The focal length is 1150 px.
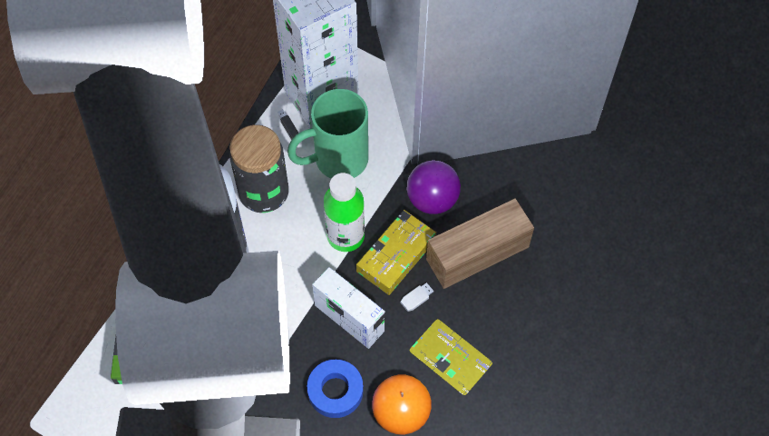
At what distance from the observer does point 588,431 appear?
1.32 meters

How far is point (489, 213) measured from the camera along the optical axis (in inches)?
54.57

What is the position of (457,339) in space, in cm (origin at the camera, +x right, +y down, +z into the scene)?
(8.7, 14.5, 137.3)

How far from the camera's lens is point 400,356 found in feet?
4.47

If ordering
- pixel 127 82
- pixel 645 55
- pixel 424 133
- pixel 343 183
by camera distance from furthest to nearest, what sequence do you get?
pixel 645 55
pixel 424 133
pixel 343 183
pixel 127 82

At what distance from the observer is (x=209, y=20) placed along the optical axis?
8.092 ft

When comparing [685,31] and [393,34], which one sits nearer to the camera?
[393,34]

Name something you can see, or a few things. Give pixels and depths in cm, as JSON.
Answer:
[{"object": "bottle", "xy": [344, 213], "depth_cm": 133.4}, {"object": "plug", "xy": [287, 124], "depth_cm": 148.8}]

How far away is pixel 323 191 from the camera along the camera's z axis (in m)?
1.46

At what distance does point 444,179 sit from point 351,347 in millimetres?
232

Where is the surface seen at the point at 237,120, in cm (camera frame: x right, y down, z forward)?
(-30.2, -20.0, 235.6)

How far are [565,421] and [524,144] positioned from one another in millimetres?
367

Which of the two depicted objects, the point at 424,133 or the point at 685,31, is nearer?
the point at 424,133

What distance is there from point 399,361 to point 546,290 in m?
0.20

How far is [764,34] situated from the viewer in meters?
1.57

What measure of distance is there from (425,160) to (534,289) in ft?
0.71

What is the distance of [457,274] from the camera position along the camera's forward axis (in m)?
1.38

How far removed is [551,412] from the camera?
4.378 feet
